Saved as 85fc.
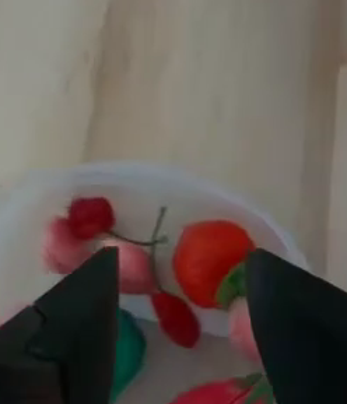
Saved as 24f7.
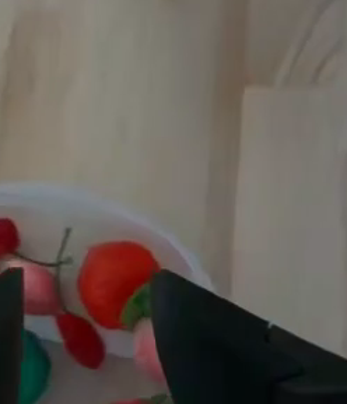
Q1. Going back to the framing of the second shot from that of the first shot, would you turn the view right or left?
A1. right

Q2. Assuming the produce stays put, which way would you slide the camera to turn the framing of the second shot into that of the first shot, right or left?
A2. left

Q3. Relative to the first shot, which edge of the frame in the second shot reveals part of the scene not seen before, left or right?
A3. right

